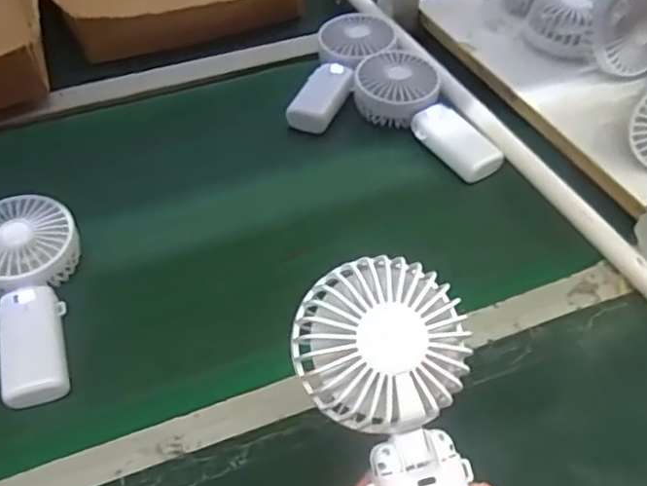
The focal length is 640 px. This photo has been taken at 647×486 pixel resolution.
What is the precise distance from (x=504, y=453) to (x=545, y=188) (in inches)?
10.29

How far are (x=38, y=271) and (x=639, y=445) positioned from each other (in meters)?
0.45

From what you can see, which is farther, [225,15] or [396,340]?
[225,15]

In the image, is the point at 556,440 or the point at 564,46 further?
the point at 564,46

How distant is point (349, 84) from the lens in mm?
678

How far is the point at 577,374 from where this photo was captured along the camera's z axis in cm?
45.9

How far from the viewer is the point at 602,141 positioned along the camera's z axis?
25.47 inches

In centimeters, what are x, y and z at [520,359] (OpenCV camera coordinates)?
(14.2, 8.5, 47.0)

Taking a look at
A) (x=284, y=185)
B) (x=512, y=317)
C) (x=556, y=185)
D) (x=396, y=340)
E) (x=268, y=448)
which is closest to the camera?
(x=396, y=340)

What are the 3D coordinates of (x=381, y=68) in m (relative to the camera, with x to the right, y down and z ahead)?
(0.059, -0.179, 0.677)

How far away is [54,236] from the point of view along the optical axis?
0.51 m

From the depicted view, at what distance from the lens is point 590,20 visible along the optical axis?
0.68 metres

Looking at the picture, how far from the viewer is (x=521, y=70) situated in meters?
0.72

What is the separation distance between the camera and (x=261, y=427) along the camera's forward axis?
436mm

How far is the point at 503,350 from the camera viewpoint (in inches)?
18.95

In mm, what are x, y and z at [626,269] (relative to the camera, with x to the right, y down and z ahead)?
(239, 22, 523)

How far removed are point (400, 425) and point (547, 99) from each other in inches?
20.15

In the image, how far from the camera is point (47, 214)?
20.52 inches

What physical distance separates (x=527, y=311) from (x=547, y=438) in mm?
114

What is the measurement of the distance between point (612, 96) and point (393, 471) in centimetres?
51.0

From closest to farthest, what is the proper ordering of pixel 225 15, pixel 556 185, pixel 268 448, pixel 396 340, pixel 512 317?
pixel 396 340 → pixel 268 448 → pixel 512 317 → pixel 556 185 → pixel 225 15

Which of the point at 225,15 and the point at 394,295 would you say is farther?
the point at 225,15

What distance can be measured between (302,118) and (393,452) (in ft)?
1.40
